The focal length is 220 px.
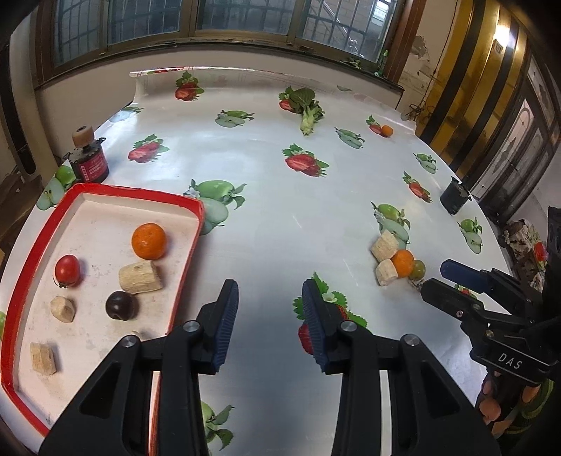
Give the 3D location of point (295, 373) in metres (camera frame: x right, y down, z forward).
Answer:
(0.022, 0.124, 0.157)

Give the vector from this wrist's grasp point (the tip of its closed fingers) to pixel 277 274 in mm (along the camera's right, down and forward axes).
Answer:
(9, 9, 84)

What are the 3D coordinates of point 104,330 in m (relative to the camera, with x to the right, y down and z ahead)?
(-0.152, 0.093, 0.140)

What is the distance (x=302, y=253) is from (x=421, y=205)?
294mm

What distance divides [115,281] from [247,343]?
143 millimetres

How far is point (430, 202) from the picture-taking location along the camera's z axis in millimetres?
362

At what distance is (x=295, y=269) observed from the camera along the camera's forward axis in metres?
0.221

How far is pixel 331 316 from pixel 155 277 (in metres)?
0.147

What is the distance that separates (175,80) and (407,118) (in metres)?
0.724

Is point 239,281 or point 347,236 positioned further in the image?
point 347,236

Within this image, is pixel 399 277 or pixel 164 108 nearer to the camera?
pixel 399 277

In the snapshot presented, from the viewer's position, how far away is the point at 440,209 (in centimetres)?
35.7

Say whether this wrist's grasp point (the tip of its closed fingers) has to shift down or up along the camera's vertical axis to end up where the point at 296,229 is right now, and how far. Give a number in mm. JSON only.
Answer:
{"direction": "up", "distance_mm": 35}

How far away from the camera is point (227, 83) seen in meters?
0.445

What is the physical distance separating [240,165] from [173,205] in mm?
127

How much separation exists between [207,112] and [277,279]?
1.310 feet

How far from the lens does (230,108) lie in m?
0.438

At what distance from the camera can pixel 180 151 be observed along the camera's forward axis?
12.27 inches

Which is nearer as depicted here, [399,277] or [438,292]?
[438,292]

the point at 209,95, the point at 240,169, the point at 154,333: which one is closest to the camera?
the point at 154,333

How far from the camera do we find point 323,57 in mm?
918

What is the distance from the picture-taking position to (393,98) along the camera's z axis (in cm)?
107.1

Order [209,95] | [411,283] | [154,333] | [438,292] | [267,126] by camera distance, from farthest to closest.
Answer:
[209,95]
[267,126]
[411,283]
[154,333]
[438,292]

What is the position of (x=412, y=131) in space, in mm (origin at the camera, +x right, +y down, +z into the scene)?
(502, -346, 576)

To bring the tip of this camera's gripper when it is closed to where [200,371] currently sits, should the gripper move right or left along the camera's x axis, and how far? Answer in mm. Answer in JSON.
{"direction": "left", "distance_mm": 25}

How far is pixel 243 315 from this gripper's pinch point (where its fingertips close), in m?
0.071

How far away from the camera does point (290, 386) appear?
0.489ft
